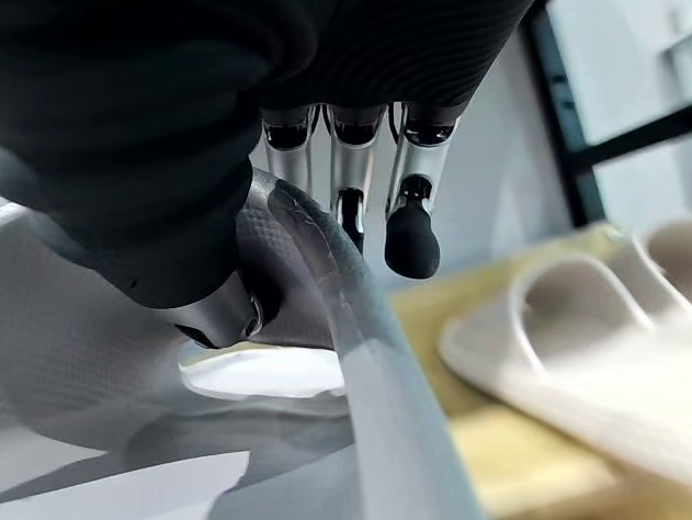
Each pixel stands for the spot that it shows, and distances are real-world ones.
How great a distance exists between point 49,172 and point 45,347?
4.49 inches

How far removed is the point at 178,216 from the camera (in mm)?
64

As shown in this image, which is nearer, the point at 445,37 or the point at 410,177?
the point at 445,37

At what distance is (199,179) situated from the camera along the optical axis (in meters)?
0.060

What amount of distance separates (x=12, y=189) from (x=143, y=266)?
2.5 centimetres

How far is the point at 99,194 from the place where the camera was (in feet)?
0.177

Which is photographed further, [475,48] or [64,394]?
[64,394]

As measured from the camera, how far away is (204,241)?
0.072 meters

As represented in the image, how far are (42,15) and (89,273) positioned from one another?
0.374 feet

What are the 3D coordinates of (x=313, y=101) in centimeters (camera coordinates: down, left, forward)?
(-3.6, 0.8, 8.0)

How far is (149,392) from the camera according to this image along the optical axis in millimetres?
151

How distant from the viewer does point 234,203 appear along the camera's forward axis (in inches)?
2.83

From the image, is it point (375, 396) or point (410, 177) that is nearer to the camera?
point (375, 396)

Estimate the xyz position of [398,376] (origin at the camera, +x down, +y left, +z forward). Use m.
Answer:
(0.021, -0.009, 0.062)

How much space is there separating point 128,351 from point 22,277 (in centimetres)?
4.6

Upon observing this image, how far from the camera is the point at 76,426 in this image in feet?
0.440

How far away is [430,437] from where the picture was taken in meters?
0.055

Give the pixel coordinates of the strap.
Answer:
[321, 274]
